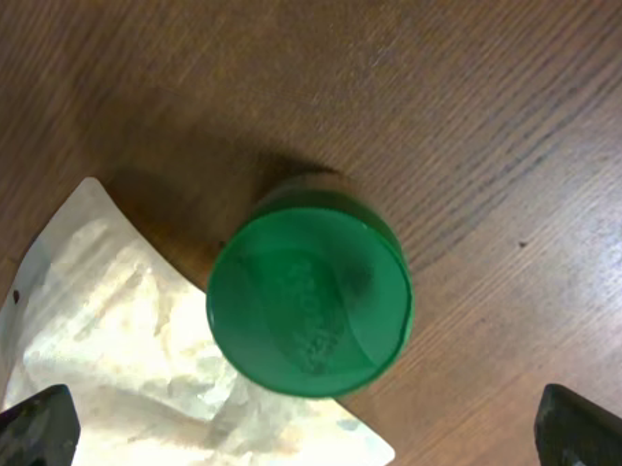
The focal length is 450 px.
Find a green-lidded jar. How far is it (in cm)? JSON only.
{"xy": [307, 302], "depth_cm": 13.9}
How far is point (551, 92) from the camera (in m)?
0.194
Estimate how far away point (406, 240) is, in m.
0.217
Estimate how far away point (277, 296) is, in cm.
13.9
